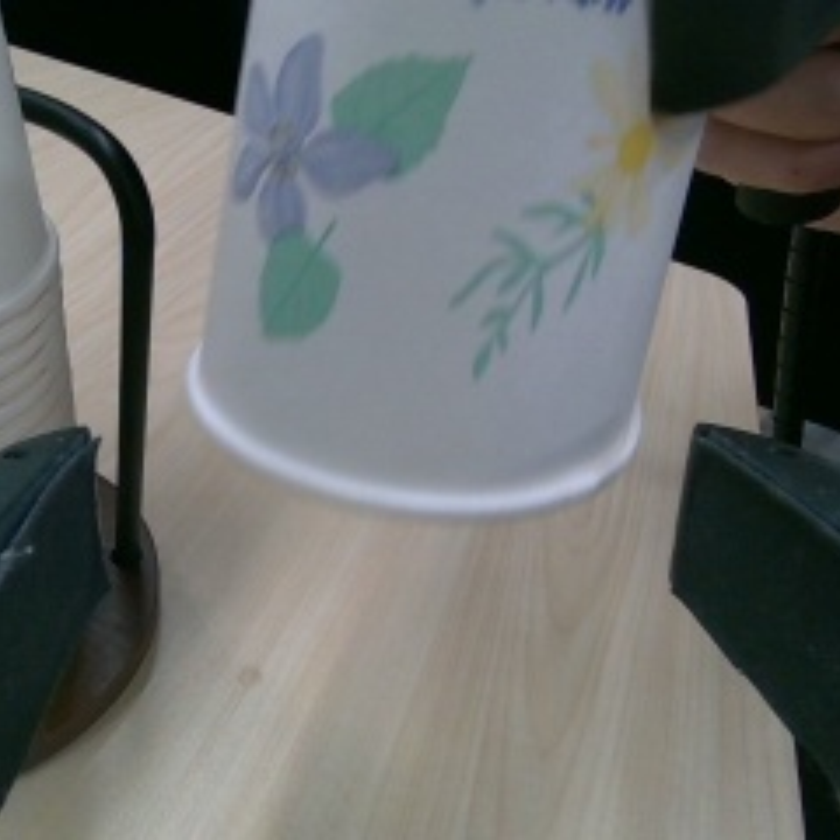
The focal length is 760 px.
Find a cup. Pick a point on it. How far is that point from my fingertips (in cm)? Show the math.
Where the fingertips would meet: pixel (380, 470), depth ≈ 11.4 cm
Cup: pixel (456, 190), depth ≈ 8.0 cm
Ahead = object depth - fingertip depth = 8.0 - 11.4 = -3.4 cm
Right of the fingertips ≈ 0.5 cm
Down from the fingertips ≈ -3.2 cm
Total distance = sqrt(ahead^2 + right^2 + down^2) = sqrt((-3.4)^2 + 0.5^2 + (-3.2)^2) = 4.7 cm
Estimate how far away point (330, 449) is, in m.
0.09
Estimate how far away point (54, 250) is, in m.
0.14
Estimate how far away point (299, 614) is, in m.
0.23
